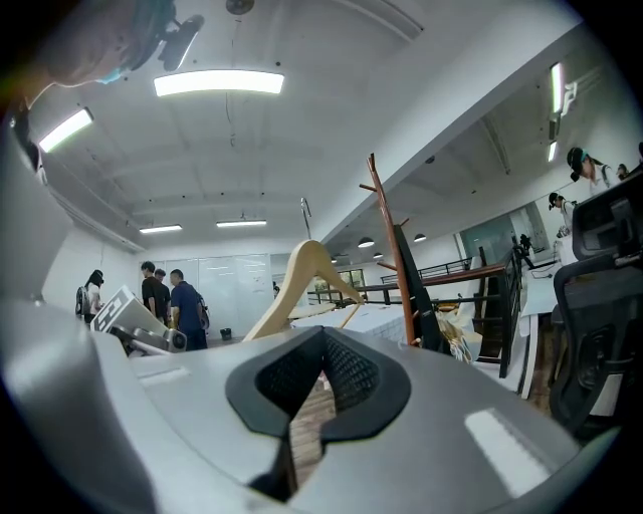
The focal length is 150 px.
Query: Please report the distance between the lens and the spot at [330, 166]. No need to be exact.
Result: ~2.9m
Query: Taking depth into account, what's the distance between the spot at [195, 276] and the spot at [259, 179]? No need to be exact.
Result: ~3.3m
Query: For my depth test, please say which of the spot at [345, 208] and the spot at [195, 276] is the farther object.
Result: the spot at [195, 276]
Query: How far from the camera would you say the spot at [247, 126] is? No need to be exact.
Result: ~1.9m
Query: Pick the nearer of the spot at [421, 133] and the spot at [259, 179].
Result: the spot at [421, 133]
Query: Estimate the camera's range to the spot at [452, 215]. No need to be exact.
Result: ~4.8m
